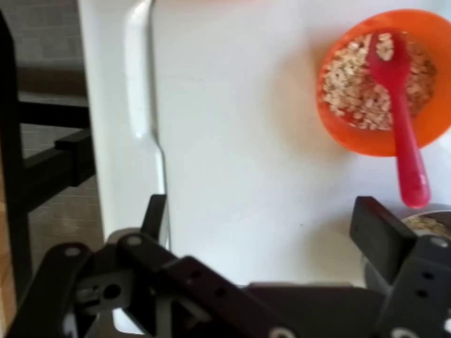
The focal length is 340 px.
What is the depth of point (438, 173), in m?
0.343
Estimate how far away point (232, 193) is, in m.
0.391
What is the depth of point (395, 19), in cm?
29.7
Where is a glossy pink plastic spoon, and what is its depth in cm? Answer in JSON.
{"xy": [405, 126], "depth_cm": 28.8}
